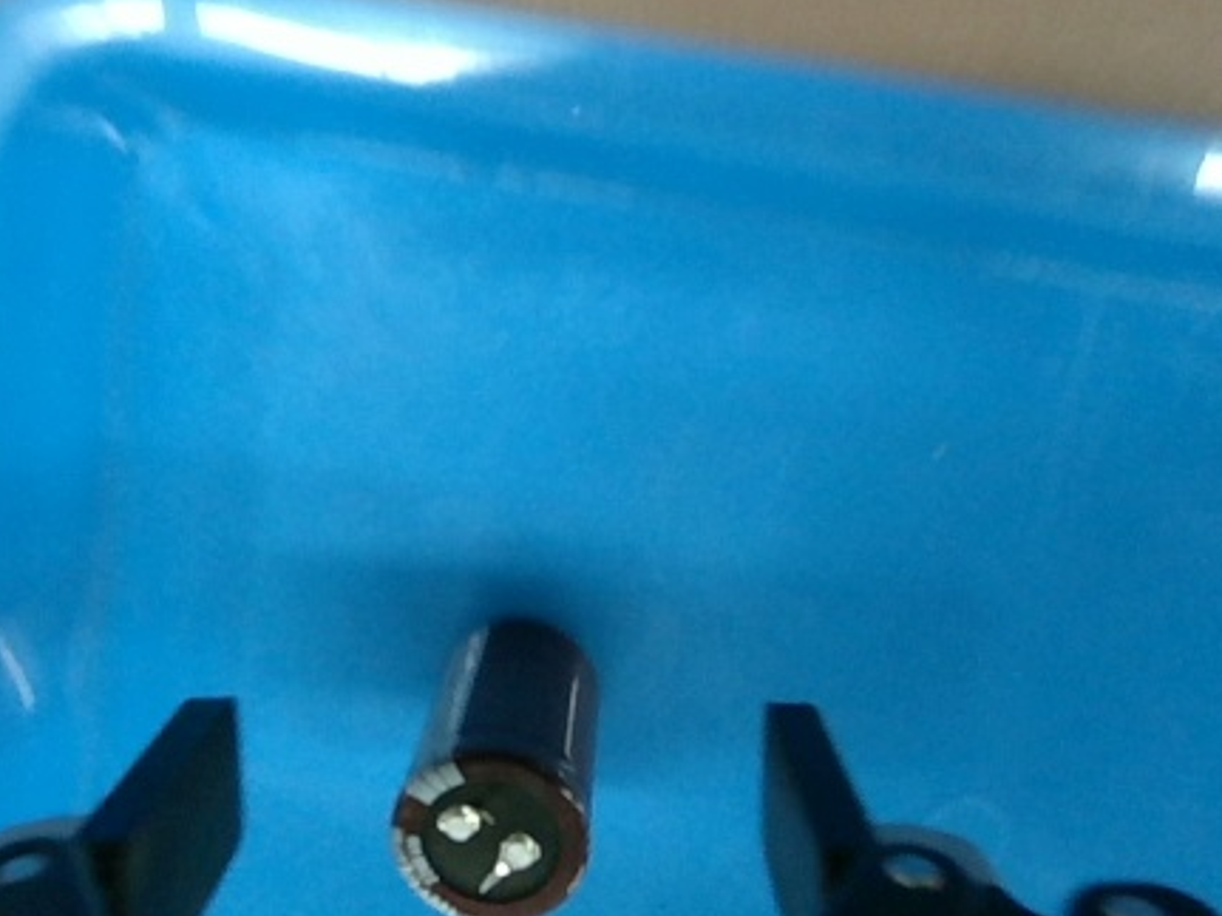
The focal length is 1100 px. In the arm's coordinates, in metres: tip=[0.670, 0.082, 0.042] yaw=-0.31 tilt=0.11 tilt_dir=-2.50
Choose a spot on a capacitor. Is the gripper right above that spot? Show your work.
Capacitor: at (491, 809)
Spot straight below the gripper: (498, 782)
Gap right in the image ≈ 0.000 m
Gap up in the image ≈ -0.002 m
Image right, in the arm's axes = (cos(yaw), sin(yaw)) = (cos(-0.31), sin(-0.31)) = (0.952, -0.305)
Image up, in the arm's axes = (-sin(yaw), cos(yaw)) = (0.305, 0.952)
Move = gap right * image right + gap up * image up = 0.000 * (0.952, -0.305) + (-0.002) * (0.305, 0.952) = (-0.001, -0.002) m
New position = tip + move = (0.670, 0.082) + (-0.001, -0.002) = (0.669, 0.080) m
Distance to move = sqrt((-0.001)^2 + (-0.002)^2) = 0.002 m
Lined up (within 0.02 m)? 0.002 < 0.02, so yes
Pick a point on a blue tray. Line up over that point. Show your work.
Blue tray: at (341, 327)
Spot straight below the gripper: (498, 782)
Gap right in the image ≈ -0.030 m
Gap up in the image ≈ 0.064 m
Image right, in the arm's axes = (cos(yaw), sin(yaw)) = (cos(-0.31), sin(-0.31)) = (0.952, -0.305)
Image up, in the arm's axes = (-sin(yaw), cos(yaw)) = (0.305, 0.952)
Move = gap right * image right + gap up * image up = -0.030 * (0.952, -0.305) + 0.064 * (0.305, 0.952) = (-0.009, 0.070) m
New position = tip + move = (0.670, 0.082) + (-0.009, 0.070) = (0.661, 0.152) m
Distance to move = sqrt((-0.009)^2 + 0.070^2) = 0.071 m
Already lined up (within 0.02 m)? 0.071 >= 0.02, so no
